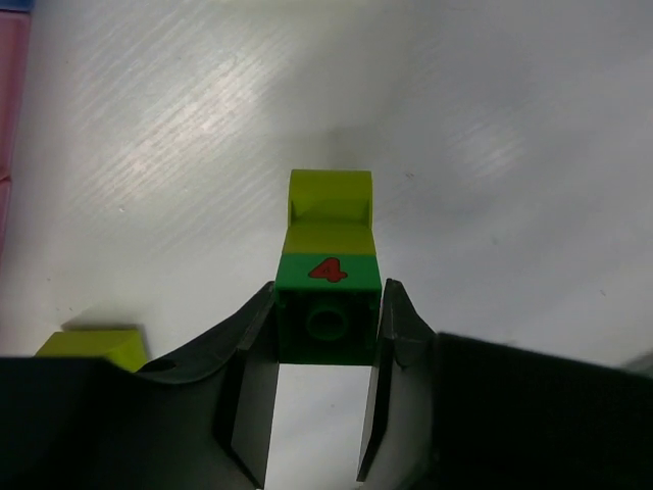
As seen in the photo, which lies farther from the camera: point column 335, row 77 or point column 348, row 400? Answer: Between point column 335, row 77 and point column 348, row 400, the object deeper in the scene is point column 348, row 400.
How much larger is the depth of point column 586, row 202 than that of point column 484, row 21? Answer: Point column 586, row 202 is more remote from the camera than point column 484, row 21 by 1.5 inches.
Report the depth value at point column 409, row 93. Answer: Point column 409, row 93 appears at a camera distance of 6.9 inches.
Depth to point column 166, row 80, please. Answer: The depth of point column 166, row 80 is 6.7 inches.
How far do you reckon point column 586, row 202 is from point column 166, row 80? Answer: In the real scene, point column 586, row 202 and point column 166, row 80 are separated by 8.2 inches, point to point.
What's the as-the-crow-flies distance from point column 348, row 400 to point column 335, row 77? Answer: As the crow flies, point column 348, row 400 to point column 335, row 77 is 7.7 inches.
